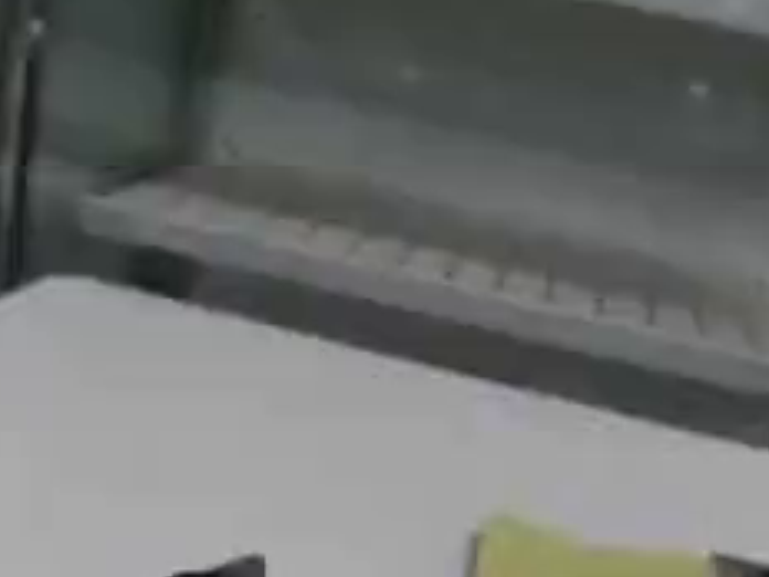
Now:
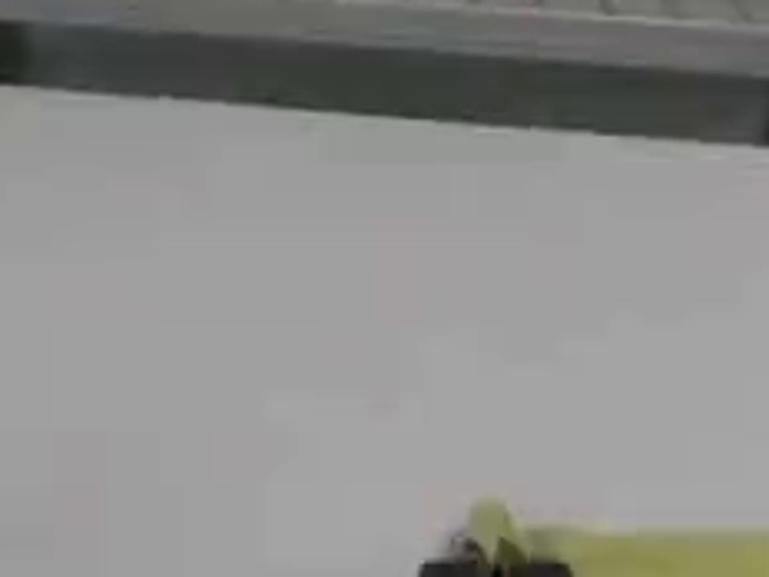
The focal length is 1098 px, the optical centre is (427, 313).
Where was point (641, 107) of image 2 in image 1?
[677, 403]
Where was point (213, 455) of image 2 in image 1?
[353, 528]
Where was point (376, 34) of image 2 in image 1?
[470, 314]
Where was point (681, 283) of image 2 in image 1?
[624, 500]
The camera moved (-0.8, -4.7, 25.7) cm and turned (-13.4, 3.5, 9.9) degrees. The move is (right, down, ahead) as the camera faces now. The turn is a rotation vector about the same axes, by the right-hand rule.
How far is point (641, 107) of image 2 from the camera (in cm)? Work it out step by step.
Same point in image 1: (677, 403)
Lens distortion: small
With the camera's turn undone = (677, 403) rotated by (13.4, -3.5, -9.9) degrees = (599, 107)
Disparity in x = 599 - 641 = -42 px
Pixels from centre = 599 - 427 = 172 px
Depth = (focal length * move right - pixels from centre * move ahead) / disparity = (1098 * (-0.8) - 172 * 25.7) / (-42) = (-878.4 - 4420.4) / (-42) = -5298.8 / (-42) = 126.2 cm
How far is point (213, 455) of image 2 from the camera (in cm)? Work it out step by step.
Same point in image 1: (353, 528)
Lens distortion: small
With the camera's turn undone = (353, 528) rotated by (13.4, -3.5, -9.9) degrees = (303, 285)
Disparity in y = 285 - 455 = -170 px
Pixels from centre = 285 - 313 = -28 px
Depth = (focal length * move down - pixels from centre * move ahead) / disparity = (1098 * (-4.7) - (-28) * 25.7) / (-170) = (-5160.6 - (-719.6)) / (-170) = -4441 / (-170) = 26.1 cm
